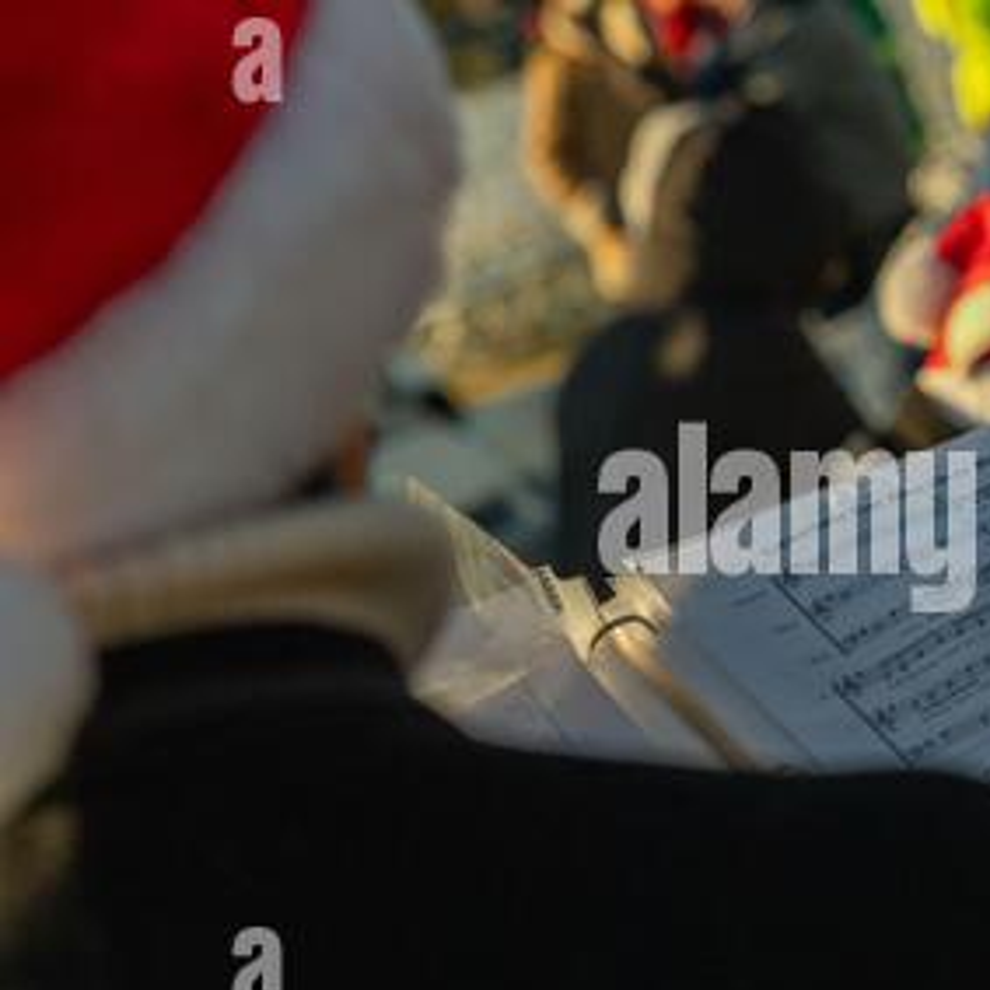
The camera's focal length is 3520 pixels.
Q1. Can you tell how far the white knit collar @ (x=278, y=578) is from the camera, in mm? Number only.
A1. 1511

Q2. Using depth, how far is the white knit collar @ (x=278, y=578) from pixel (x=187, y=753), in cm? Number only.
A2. 8.5

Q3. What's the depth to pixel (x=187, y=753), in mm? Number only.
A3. 1486

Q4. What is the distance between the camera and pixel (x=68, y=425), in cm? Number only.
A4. 150.1

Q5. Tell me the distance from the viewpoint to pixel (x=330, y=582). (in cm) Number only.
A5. 152.5

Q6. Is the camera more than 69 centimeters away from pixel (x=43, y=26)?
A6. Yes.

